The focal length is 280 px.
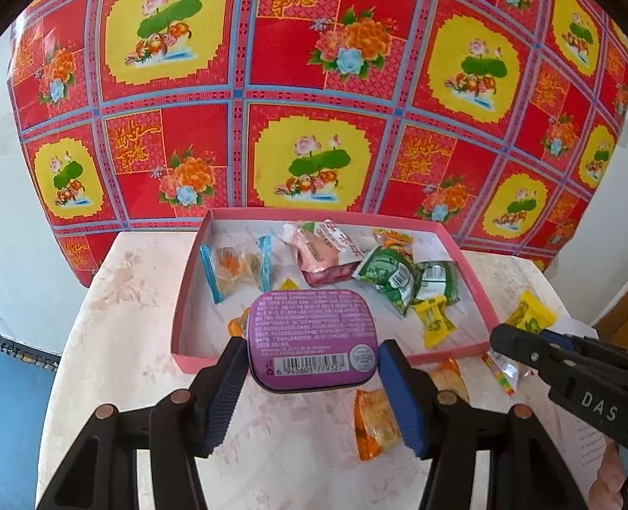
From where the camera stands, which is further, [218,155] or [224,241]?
[224,241]

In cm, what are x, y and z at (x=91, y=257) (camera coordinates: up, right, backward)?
(0.2, -31.3, -29.2)

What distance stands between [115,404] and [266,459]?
11.9 cm

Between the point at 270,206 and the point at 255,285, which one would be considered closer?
the point at 255,285

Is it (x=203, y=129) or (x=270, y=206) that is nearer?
(x=203, y=129)

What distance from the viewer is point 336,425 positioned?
0.537 feet

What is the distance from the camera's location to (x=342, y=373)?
4.17 inches

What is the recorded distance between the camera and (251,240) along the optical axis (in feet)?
0.945

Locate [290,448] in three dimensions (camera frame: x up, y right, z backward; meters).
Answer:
(-0.127, -0.015, -0.148)

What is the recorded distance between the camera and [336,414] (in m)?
0.170

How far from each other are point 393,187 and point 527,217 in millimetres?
239

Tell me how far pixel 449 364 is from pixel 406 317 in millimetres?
64

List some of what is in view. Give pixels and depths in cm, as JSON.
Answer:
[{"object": "red patterned cloth", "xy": [322, 80], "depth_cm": 20.2}, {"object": "pink packet", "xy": [322, 253], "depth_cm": 24.5}, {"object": "pale table", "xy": [278, 480], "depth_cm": 12.9}, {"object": "purple tin", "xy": [311, 339], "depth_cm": 11.2}, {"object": "pink tray", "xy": [438, 356], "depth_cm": 18.7}]

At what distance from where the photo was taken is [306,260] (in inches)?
9.47

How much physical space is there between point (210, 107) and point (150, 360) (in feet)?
0.719

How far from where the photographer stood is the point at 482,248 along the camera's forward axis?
36.1 centimetres

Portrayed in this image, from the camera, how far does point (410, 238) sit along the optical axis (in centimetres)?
31.0

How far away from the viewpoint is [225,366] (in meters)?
0.089
